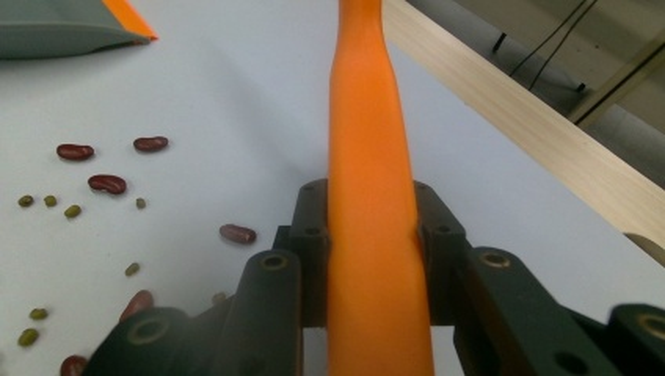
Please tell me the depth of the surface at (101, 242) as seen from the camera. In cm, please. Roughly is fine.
About 14 cm.

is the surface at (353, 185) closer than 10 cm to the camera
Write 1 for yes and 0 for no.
1

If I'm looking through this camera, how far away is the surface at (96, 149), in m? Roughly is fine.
About 0.17 m.

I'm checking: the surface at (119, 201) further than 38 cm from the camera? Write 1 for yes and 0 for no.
0

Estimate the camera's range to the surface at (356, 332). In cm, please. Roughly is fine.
About 7 cm.

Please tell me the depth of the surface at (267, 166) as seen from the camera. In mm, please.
About 178 mm.

